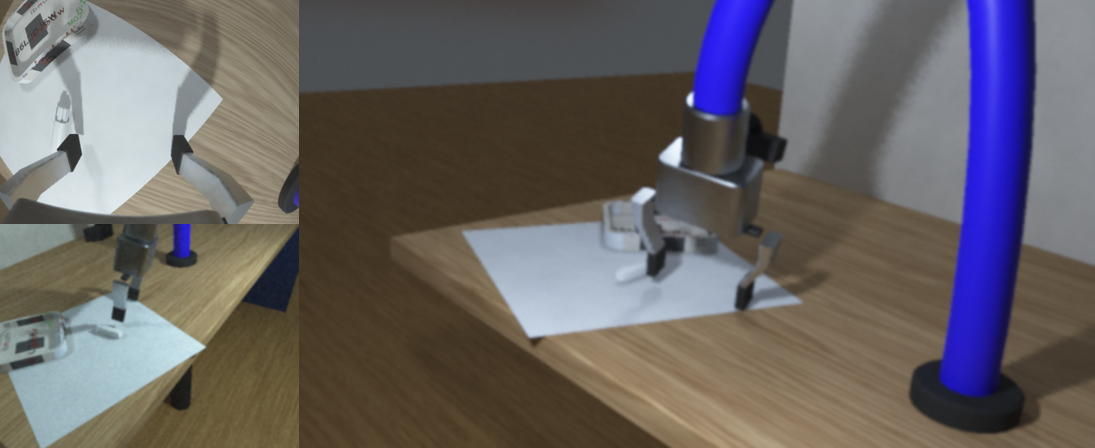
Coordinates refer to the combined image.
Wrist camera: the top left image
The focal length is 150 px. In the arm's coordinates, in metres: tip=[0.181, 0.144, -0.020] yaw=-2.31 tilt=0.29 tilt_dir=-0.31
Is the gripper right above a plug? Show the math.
Plug: at (60, 128)
Where the gripper would land: (126, 143)
Gap right in the image ≈ -0.071 m
Gap up in the image ≈ 0.015 m
Image right, in the arm's axes = (cos(yaw), sin(yaw)) = (cos(-2.31), sin(-2.31)) = (-0.674, -0.739)
Image up, in the arm's axes = (-sin(yaw), cos(yaw)) = (0.739, -0.674)
Move = gap right × image right + gap up × image up = -0.071 × (-0.674, -0.739) + 0.015 × (0.739, -0.674) = (0.059, 0.042) m
Target = tip + move = (0.181, 0.144) + (0.059, 0.042) = (0.240, 0.186) m
Length of the move = √(0.059² + 0.042²) = 0.072 m
Lined up (within 0.02 m)? 0.072 ≥ 0.02, so no
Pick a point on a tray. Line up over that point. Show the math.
Tray: at (44, 27)
Where the gripper would land: (126, 143)
Gap right in the image ≈ -0.115 m
Gap up in the image ≈ 0.147 m
Image right, in the arm's axes = (cos(yaw), sin(yaw)) = (cos(-2.31), sin(-2.31)) = (-0.674, -0.739)
Image up, in the arm's axes = (-sin(yaw), cos(yaw)) = (0.739, -0.674)
Move = gap right × image right + gap up × image up = -0.115 × (-0.674, -0.739) + 0.147 × (0.739, -0.674) = (0.186, -0.014) m
Target = tip + move = (0.181, 0.144) + (0.186, -0.014) = (0.367, 0.130) m
Length of the move = √(0.186² + (-0.014)²) = 0.187 m
Lined up before moving (within 0.02 m)? 0.187 ≥ 0.02, so no
